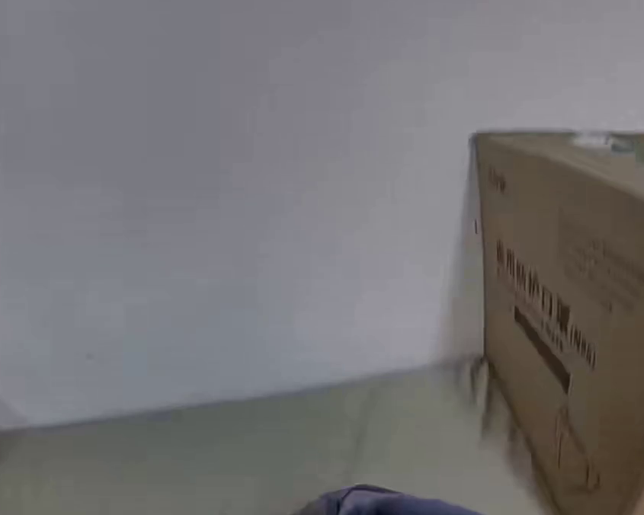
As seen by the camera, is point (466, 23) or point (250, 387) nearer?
point (466, 23)

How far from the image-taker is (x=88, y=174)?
2.658ft

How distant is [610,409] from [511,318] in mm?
344

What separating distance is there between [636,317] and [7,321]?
1.26 metres

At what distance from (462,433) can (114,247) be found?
80.5 cm

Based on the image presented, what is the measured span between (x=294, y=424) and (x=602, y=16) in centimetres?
108.0

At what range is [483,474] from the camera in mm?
632

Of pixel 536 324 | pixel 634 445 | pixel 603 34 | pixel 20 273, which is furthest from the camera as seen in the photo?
pixel 20 273

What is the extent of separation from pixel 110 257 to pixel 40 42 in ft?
1.61

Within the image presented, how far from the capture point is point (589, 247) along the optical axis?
1.450 feet

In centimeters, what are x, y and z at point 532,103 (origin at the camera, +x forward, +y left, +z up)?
(76.9, -40.9, 31.9)

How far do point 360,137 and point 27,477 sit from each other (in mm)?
1094

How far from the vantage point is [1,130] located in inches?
30.10

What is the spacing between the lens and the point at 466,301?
91.6 centimetres

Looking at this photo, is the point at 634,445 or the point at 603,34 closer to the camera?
the point at 634,445

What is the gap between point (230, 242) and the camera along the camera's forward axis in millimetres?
868

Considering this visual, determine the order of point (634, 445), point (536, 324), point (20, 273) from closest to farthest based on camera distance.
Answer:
point (634, 445) → point (536, 324) → point (20, 273)

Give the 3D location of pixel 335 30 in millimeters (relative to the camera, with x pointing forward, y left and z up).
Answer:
(729, -21, 416)

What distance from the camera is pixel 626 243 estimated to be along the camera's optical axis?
364mm

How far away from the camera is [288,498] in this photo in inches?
26.32

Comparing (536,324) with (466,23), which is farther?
(466,23)

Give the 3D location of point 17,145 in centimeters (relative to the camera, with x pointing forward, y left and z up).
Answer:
(77.9, 65.4, 26.6)

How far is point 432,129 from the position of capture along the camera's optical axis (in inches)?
31.27
